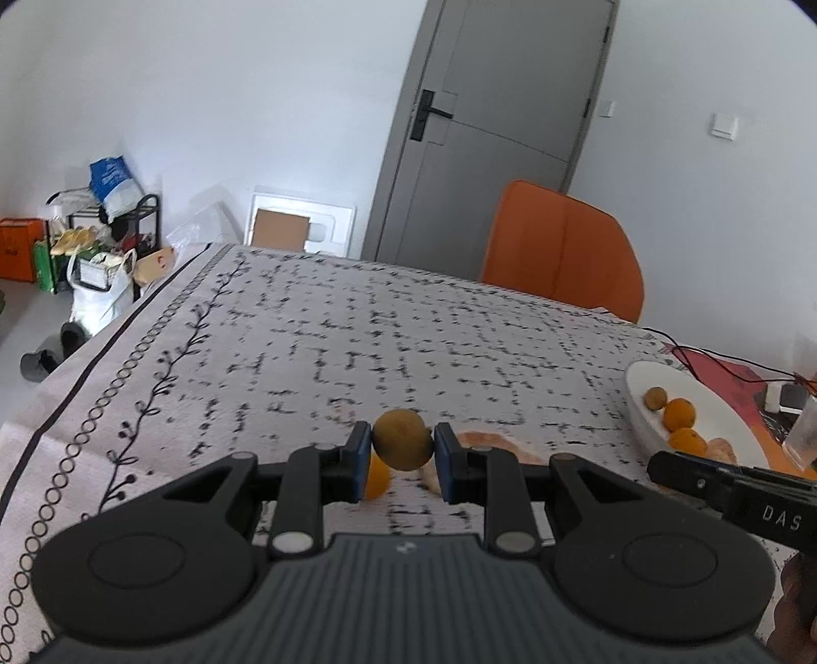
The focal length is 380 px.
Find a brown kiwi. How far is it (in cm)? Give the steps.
Position in the image: (402, 439)
Edge pixels: (398, 409), (407, 471)
Size in pixels = √((407 − 398)² + (471 − 409)²) = 63 px
Actual size ≈ 2.3 cm
Distance = focal length × actual size / size in pixels = 380 × 2.3 / 63 = 13.9 cm
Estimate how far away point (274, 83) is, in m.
1.239
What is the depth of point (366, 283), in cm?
42.5
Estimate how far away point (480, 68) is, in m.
1.286
